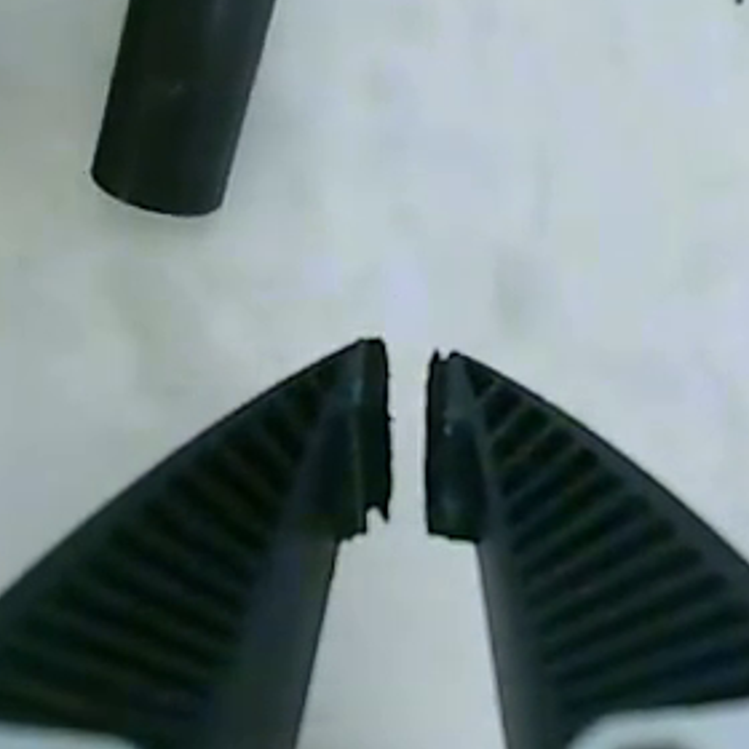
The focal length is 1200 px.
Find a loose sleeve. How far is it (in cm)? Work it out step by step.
Position in the image: (183, 70)
Endpoints: (118, 56), (253, 89)
Size in the image = sqrt((253 - 118)**2 + (89 - 56)**2) = 139 px
Actual size ~ 1.7 cm
Distance from the camera = focal length * actual size / size in the image = 1200 * 1.7 / 139 = 14.7 cm
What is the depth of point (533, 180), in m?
0.167
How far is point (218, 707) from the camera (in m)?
0.085
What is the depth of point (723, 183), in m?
0.166
